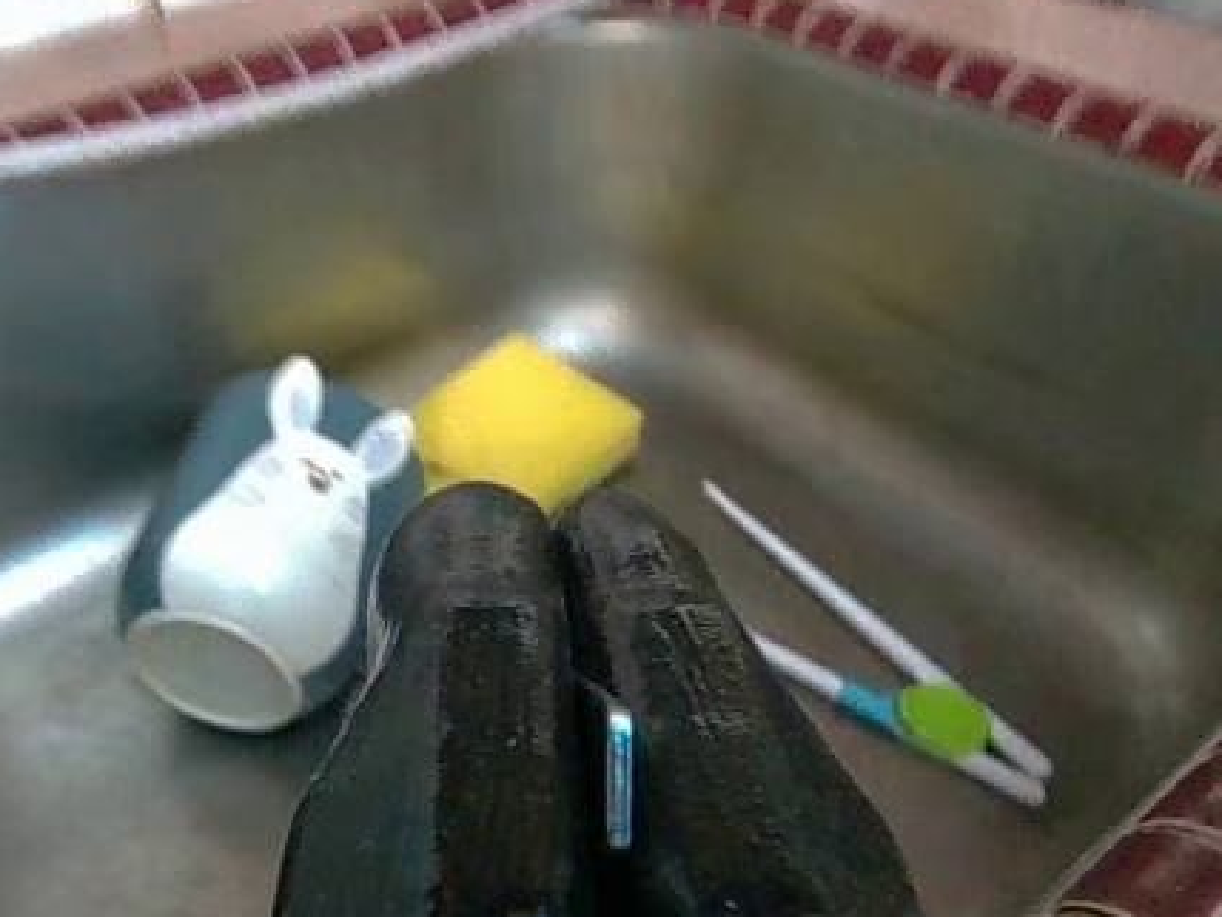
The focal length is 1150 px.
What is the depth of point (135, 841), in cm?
33.5
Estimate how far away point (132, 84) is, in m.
0.36
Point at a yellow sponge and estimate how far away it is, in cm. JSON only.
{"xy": [519, 420], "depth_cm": 42.6}
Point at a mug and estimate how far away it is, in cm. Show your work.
Pixel: (280, 511)
Endpoints: (197, 716), (349, 392)
Size in the image = √((349 - 197)² + (716 - 392)²) = 358 px
True size ≈ 10.9 cm
Distance from the camera = focal length × true size / size in the image = 1150 × 10.9 / 358 = 35.0 cm
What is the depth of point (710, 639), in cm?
7.5
